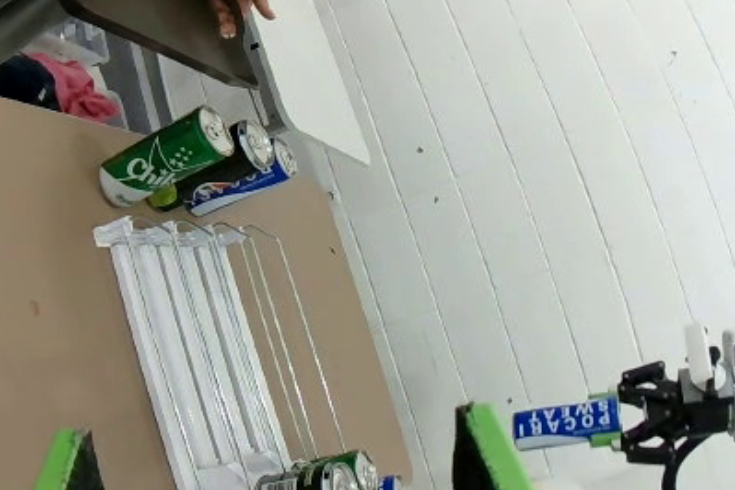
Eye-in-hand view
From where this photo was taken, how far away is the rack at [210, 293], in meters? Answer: 0.73 meters
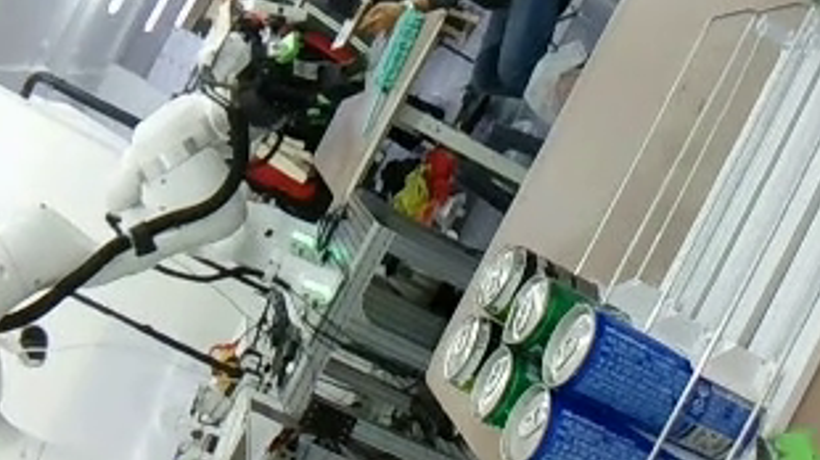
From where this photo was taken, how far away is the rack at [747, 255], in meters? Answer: 0.68 meters
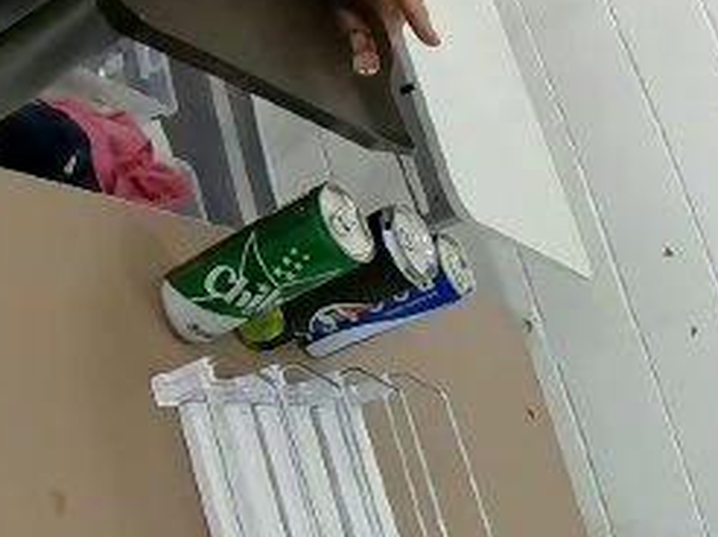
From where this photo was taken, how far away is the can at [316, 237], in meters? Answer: 0.58 meters
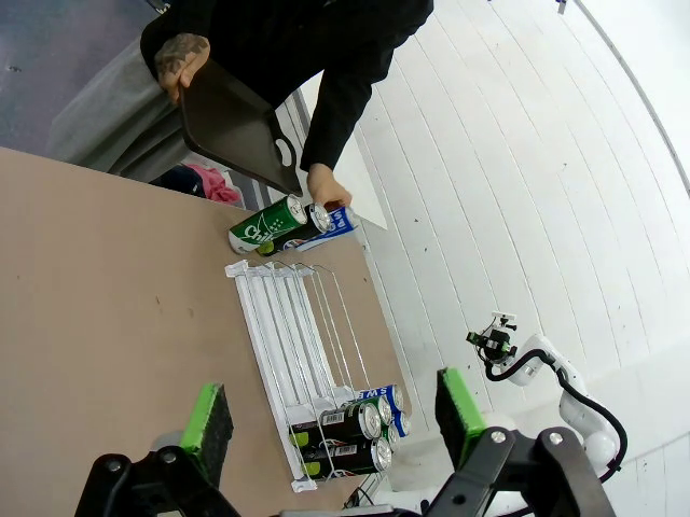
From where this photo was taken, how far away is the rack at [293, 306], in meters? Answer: 0.73 meters
